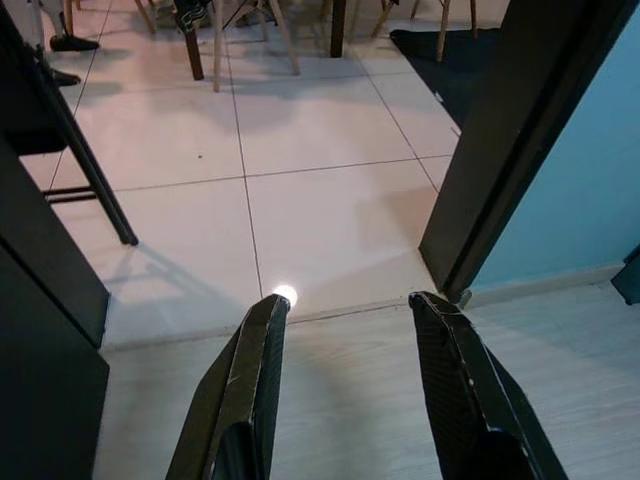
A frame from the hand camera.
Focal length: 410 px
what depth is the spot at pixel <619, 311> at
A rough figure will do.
38 in

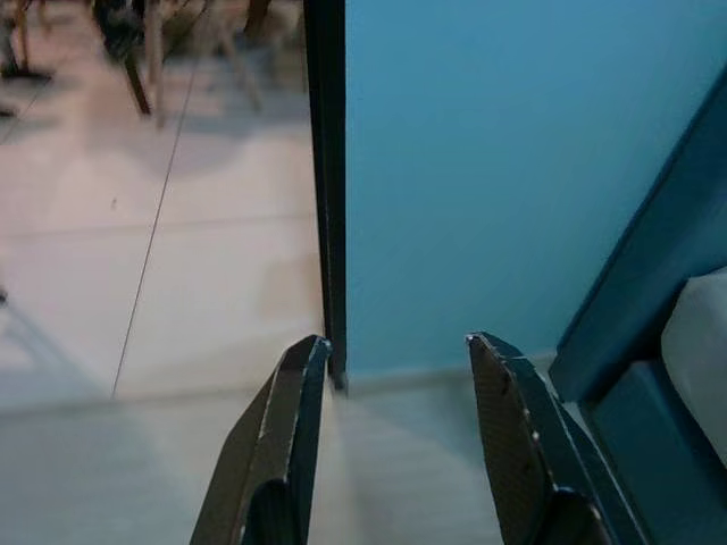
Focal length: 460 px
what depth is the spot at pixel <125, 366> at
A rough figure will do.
37 in

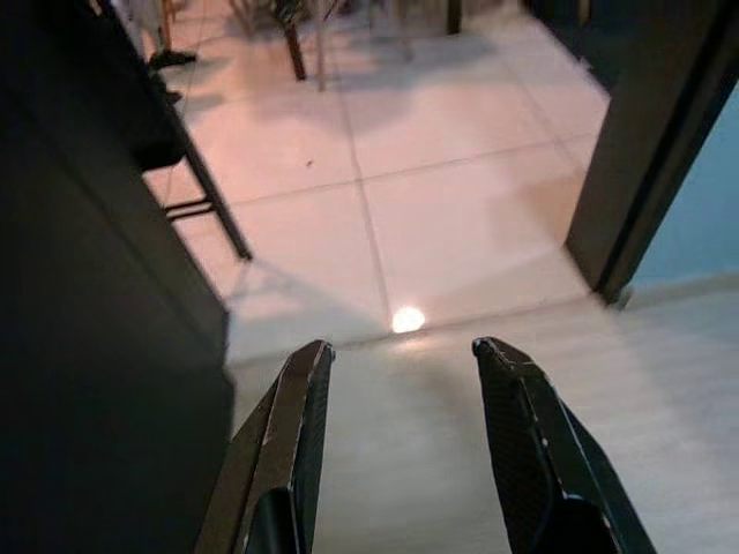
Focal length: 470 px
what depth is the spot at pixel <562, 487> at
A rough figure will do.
3 in

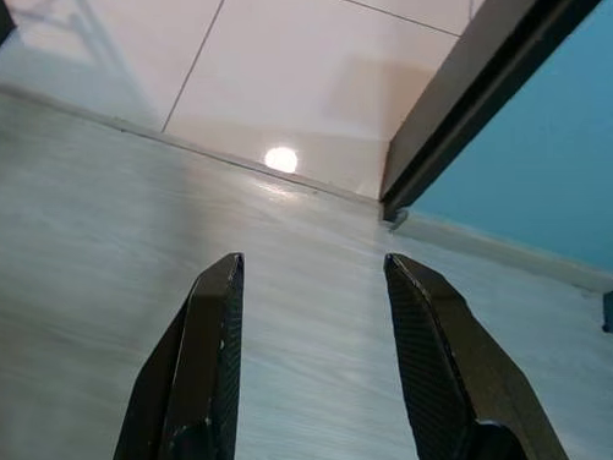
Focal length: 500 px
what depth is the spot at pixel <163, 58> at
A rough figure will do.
37 in

